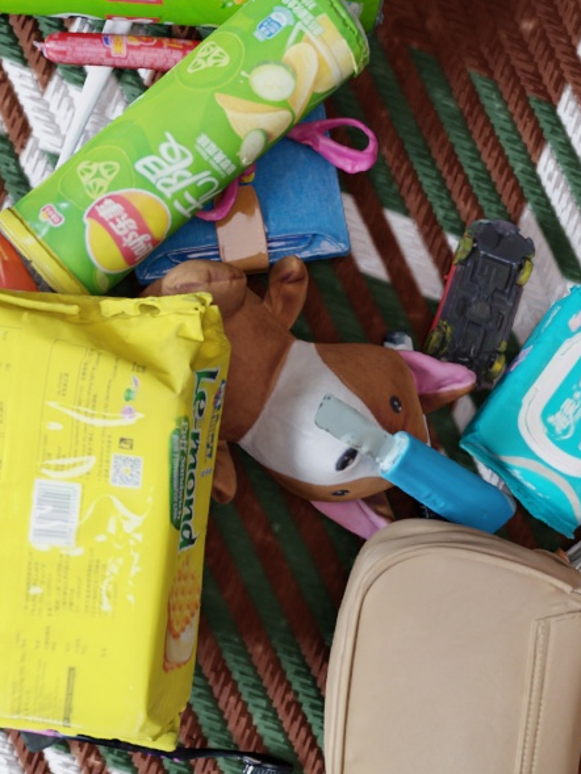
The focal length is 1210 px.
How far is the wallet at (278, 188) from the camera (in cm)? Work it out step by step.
Endpoints: (134, 270), (349, 239)
Real size ≈ 13.0 cm
Size in pixels = √((349 − 134)² + (270 − 239)²) = 217 px
Depth = focal length × real size / size in pixels = 1210 × 13.0 / 217 = 72.5 cm
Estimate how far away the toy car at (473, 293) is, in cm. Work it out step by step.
Endpoints: (508, 221), (461, 365)
Real size ≈ 9.3 cm
Size in pixels = √((508 − 461)² + (365 − 221)²) = 151 px
Depth = focal length × real size / size in pixels = 1210 × 9.3 / 151 = 74.5 cm
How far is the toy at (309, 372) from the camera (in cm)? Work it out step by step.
Endpoints: (170, 272), (428, 441)
Real size ≈ 17.3 cm
Size in pixels = √((428 − 170)² + (441 − 272)²) = 308 px
Depth = focal length × real size / size in pixels = 1210 × 17.3 / 308 = 68.0 cm
